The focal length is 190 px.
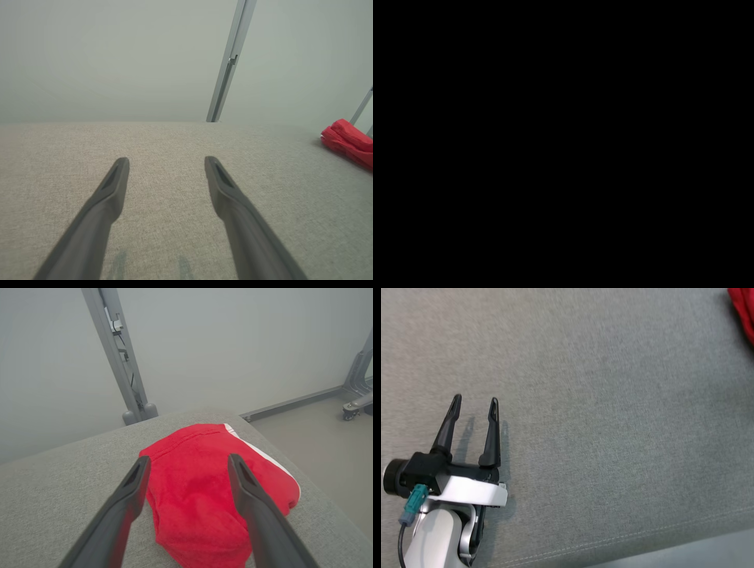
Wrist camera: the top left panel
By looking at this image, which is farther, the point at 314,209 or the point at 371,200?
the point at 371,200

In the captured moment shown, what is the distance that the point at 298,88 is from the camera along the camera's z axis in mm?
908

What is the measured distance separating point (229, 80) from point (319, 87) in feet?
1.641

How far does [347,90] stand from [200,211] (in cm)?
120.8

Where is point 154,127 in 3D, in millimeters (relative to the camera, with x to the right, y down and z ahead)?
(-58, -23, 351)

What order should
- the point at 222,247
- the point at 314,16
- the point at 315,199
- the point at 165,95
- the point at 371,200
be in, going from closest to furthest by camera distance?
the point at 222,247 → the point at 315,199 → the point at 371,200 → the point at 165,95 → the point at 314,16

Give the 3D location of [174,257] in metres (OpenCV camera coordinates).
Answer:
(-0.009, 0.089, 0.147)

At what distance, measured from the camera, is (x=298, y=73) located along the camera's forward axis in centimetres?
85.9

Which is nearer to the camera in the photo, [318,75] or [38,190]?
[38,190]

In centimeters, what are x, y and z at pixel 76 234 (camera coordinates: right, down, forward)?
(-3.5, 3.0, 5.9)

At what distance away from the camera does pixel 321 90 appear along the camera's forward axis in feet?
3.158

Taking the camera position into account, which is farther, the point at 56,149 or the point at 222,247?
the point at 56,149

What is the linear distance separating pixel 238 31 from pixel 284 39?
214 millimetres

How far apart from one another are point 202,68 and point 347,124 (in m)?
0.440

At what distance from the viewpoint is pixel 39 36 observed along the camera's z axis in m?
0.445

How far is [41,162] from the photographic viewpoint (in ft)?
0.671

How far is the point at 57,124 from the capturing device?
29.8cm

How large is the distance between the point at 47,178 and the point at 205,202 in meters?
0.164

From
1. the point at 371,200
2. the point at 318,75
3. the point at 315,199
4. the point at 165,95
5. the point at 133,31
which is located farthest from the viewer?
the point at 318,75

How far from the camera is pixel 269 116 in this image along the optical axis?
93.8cm

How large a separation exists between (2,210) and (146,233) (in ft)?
0.398

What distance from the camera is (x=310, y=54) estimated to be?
82.9 centimetres

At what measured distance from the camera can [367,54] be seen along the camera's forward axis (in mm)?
949
